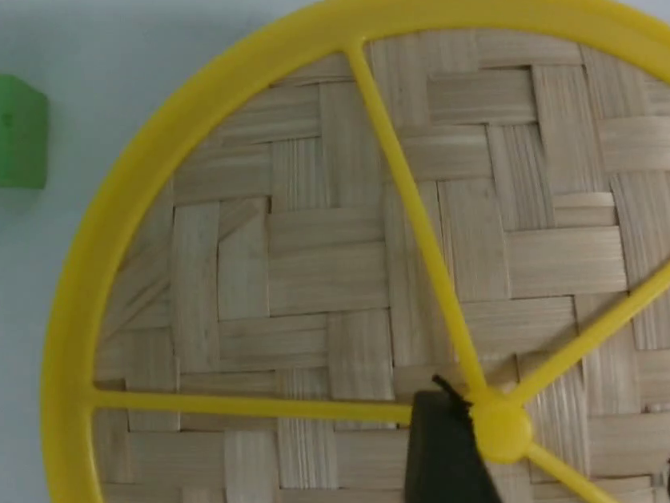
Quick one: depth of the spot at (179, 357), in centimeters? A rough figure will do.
The depth is 18 centimeters.
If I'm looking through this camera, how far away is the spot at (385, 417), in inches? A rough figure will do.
About 7 inches from the camera.
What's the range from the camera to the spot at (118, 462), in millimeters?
It's roughly 181 millimeters from the lens.
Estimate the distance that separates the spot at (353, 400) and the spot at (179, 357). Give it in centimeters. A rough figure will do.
Close to 4 centimeters.
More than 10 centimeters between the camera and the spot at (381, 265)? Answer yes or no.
Yes
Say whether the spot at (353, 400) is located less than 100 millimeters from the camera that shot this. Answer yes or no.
No
